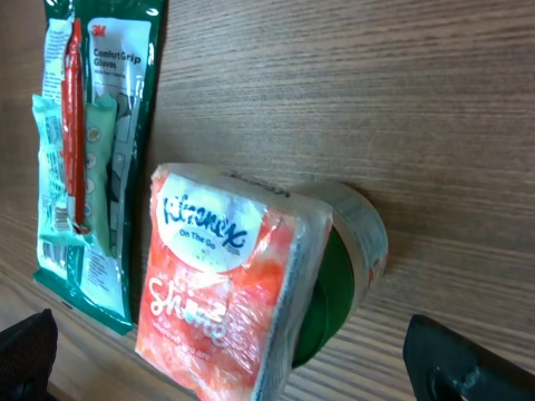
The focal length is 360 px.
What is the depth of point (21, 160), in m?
0.399
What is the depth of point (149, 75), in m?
0.258
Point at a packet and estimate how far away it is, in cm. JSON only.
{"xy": [240, 232], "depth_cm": 10.0}
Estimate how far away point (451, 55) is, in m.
0.155
